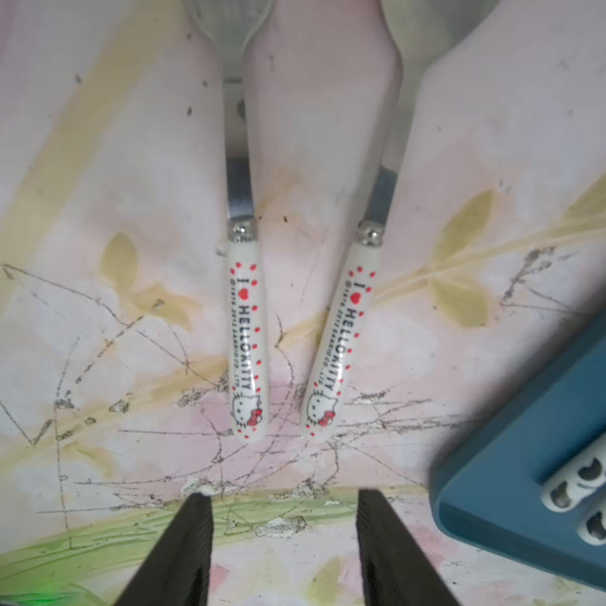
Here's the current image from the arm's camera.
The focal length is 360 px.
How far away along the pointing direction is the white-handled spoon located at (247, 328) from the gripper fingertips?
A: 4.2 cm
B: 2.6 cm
A
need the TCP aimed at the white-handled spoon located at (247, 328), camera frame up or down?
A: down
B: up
B
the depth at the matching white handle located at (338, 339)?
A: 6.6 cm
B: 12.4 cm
B
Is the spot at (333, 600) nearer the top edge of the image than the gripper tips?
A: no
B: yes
A
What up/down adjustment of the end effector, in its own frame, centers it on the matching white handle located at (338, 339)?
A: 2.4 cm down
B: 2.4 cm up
B
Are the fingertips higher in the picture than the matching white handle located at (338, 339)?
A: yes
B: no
B
